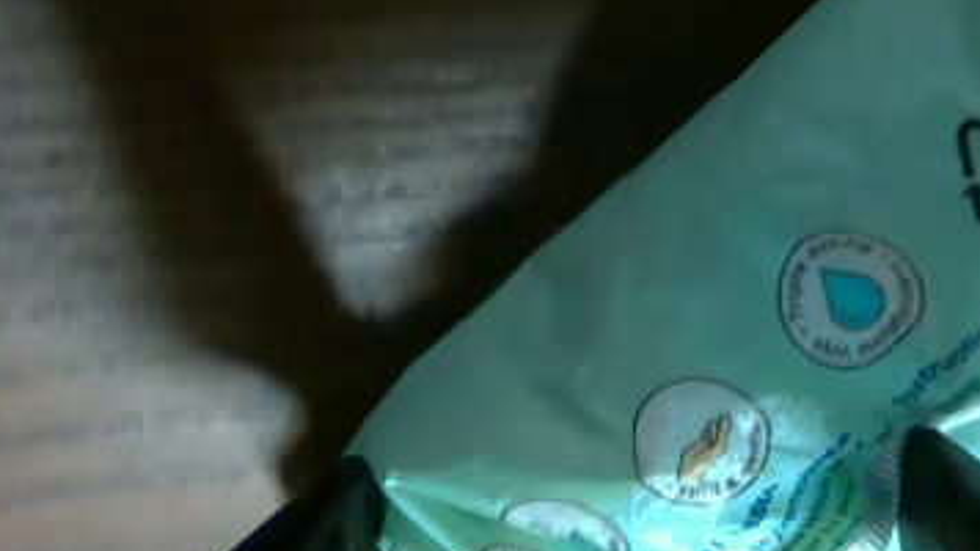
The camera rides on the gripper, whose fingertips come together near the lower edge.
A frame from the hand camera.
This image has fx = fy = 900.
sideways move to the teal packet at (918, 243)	Right: 31 mm
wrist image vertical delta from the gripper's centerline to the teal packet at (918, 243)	Up: 28 mm
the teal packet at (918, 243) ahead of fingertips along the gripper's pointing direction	11 mm
